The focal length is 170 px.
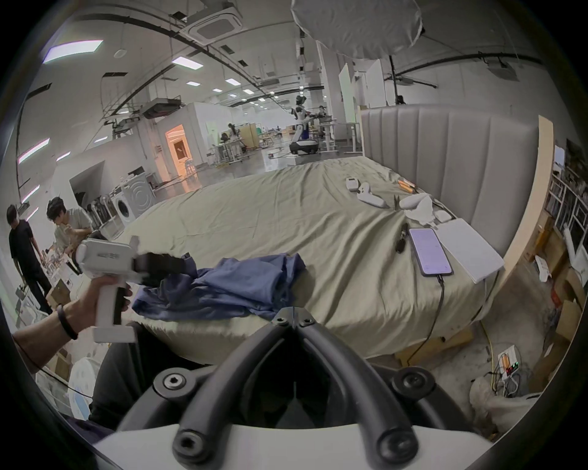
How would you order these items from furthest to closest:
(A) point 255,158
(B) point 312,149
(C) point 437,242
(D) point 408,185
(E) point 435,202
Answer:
(A) point 255,158, (B) point 312,149, (D) point 408,185, (E) point 435,202, (C) point 437,242

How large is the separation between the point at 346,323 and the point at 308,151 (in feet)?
13.838

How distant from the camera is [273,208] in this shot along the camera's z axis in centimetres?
65.4

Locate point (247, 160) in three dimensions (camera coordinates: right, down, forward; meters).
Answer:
(-1.488, -2.403, 5.156)

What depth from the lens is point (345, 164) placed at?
3.300ft

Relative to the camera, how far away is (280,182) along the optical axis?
0.903 m

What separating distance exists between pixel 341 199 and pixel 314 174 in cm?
36.1

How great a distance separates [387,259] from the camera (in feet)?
1.138

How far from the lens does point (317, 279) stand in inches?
13.58

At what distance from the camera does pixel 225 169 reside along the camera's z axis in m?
4.804

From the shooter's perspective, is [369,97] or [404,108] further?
[369,97]

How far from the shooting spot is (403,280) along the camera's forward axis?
0.976 feet

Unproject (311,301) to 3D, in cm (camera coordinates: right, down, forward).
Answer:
(3.2, 12.2, 30.5)

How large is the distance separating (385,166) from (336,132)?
4.912 m

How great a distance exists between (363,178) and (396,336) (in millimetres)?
685

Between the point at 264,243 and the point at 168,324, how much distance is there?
1.079 feet

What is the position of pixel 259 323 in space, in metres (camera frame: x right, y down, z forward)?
(-0.062, 0.158, 0.283)

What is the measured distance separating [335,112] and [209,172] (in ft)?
15.351

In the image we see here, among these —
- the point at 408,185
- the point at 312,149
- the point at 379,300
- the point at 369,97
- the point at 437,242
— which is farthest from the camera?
the point at 312,149

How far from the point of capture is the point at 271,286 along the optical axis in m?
0.298

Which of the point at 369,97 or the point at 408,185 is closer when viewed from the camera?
the point at 408,185

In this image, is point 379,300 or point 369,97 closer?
point 379,300

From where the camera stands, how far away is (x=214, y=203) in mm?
837
